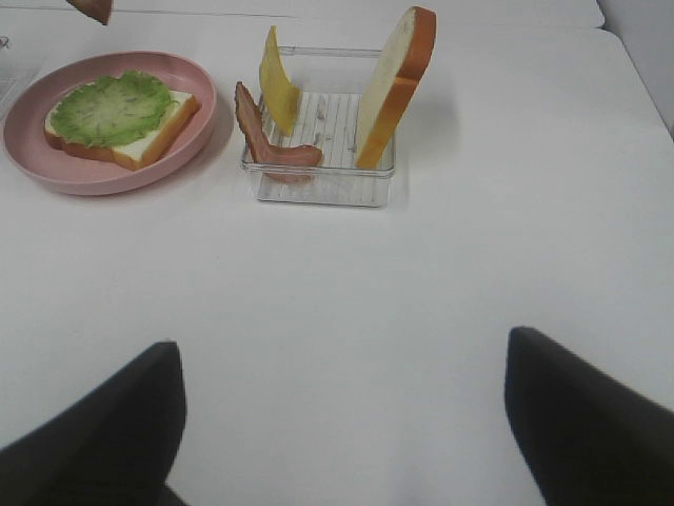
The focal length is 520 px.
Quick check: fingertips to the bread slice at pixel [403, 60], along the approach axis, how far? Use centimeters. No need to be exact. Reply in plain English.
Ignoring sideways offset, the bread slice at pixel [403, 60] is ahead of the fingertips along the approach axis by 34 cm.

Horizontal and vertical move so the jaws point at the bread slice at pixel [403, 60]? Use centimeters. No need to be exact. Reply in plain English.
Getting the TCP in line with the bread slice at pixel [403, 60] takes 6 cm to the right and 5 cm up.

How far ahead, along the approach direction, is the bacon at pixel [302, 155] from the gripper fingers? Use centimeters. No need to be exact. Reply in plain English.
Only counting the approach direction, the bacon at pixel [302, 155] is forward of the fingertip plane by 39 cm.

Relative to the hand, does the bacon at pixel [302, 155] fall on the left or right? Reply in plain English.
Relative to the gripper, the bacon at pixel [302, 155] is on the left.

